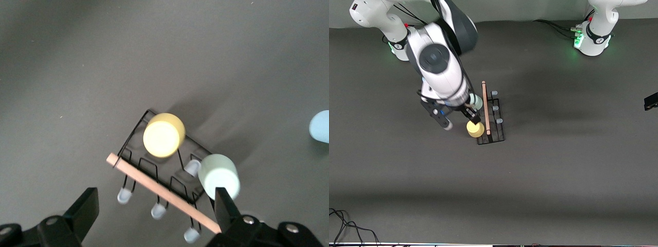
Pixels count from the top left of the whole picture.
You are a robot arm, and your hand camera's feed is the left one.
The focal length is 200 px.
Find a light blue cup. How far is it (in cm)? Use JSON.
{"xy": [320, 126], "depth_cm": 44.3}
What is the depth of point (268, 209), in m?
0.508
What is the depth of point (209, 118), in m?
0.457
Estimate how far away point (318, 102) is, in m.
0.456
